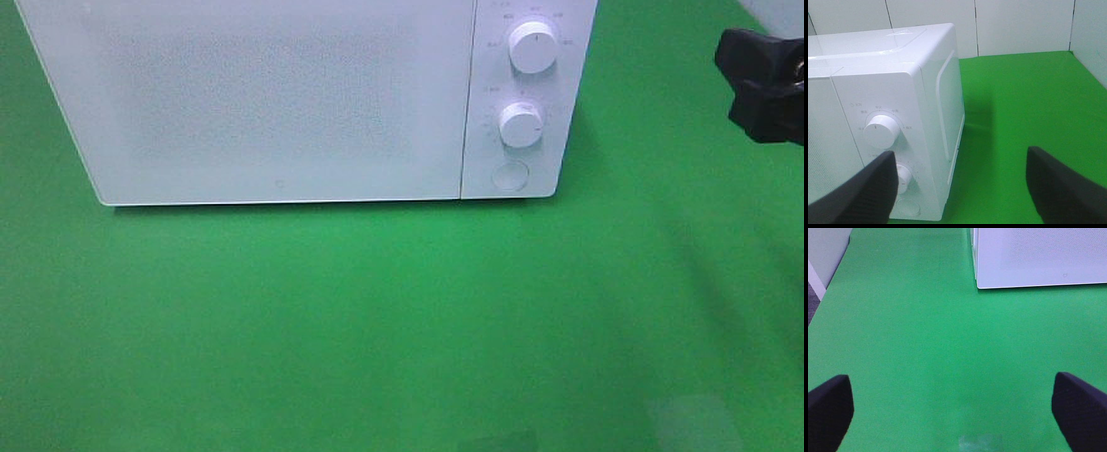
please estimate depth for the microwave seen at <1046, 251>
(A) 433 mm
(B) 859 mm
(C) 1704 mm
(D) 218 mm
(A)
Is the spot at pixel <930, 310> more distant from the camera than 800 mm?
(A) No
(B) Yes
(A)
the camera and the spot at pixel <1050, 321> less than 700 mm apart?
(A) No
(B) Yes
(B)
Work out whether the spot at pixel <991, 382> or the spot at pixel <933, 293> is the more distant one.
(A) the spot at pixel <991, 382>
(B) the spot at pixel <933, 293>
(B)
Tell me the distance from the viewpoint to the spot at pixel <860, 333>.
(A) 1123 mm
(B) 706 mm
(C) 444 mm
(C)
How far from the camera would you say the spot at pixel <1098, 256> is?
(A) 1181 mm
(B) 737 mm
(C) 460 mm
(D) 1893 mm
(C)
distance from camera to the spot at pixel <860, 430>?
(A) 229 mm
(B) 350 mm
(B)
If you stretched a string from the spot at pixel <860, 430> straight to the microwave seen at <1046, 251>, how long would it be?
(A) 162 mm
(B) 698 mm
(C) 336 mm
(C)
